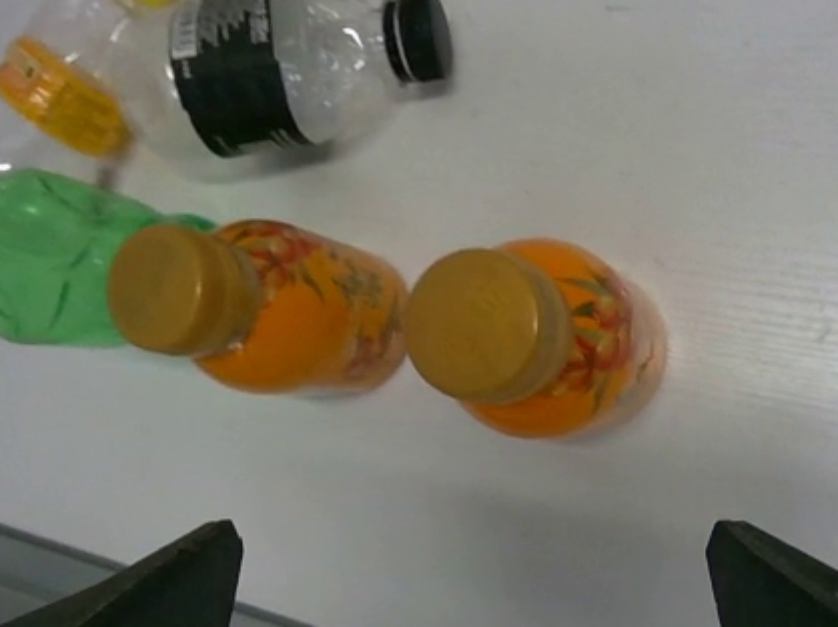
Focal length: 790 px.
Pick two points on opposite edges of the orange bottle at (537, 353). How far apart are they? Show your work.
Real size ~ 5.7 cm
Opposite edges: (537, 239), (537, 435)
Size in the image = 435 - 239 = 196 px
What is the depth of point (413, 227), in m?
0.331
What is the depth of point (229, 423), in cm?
36.7
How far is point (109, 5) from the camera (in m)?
0.352
